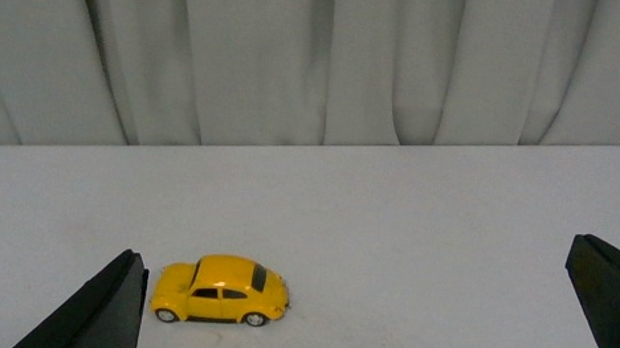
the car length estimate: 3.9 inches
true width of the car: 1.9 inches
